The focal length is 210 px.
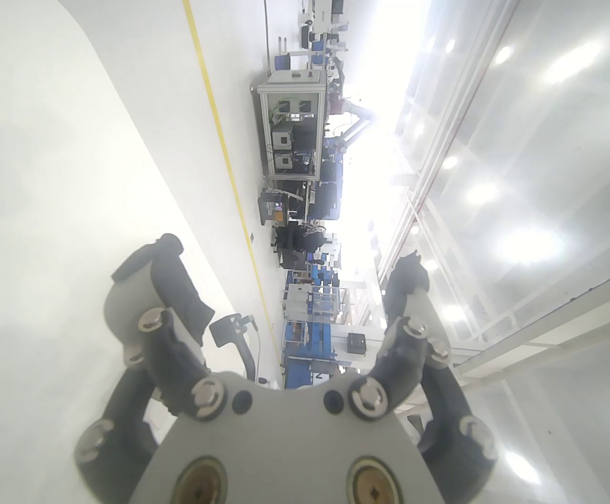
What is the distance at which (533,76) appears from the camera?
3226 mm

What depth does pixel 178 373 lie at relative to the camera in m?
0.068

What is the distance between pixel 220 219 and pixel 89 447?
6.869 ft

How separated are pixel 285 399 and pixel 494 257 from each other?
5.160 metres

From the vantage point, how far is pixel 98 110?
0.308 meters

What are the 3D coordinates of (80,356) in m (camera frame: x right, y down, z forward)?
(-0.268, 0.134, 0.268)

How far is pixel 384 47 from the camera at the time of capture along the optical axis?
218.50 inches

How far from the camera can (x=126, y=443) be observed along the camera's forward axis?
0.065 metres

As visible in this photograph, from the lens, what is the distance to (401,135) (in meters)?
6.480

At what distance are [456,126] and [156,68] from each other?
233.98 inches

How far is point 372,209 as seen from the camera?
6.621 m

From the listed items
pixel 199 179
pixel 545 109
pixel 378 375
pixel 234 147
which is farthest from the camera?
pixel 545 109

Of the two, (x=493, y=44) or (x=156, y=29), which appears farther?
(x=493, y=44)

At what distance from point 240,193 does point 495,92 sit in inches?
202.82

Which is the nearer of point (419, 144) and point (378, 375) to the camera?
point (378, 375)

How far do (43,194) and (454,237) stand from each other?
19.687 ft

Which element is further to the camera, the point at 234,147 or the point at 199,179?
the point at 234,147

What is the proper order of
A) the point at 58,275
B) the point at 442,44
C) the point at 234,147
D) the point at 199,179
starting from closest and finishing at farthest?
the point at 58,275, the point at 199,179, the point at 234,147, the point at 442,44

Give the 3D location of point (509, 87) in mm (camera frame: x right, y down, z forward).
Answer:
(3709, -2794, 3658)

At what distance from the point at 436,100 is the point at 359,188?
8.747 ft

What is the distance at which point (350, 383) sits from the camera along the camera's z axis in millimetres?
65

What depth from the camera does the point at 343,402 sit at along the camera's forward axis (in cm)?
6.2

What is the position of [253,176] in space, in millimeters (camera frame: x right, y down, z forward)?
(-550, -1006, 2908)
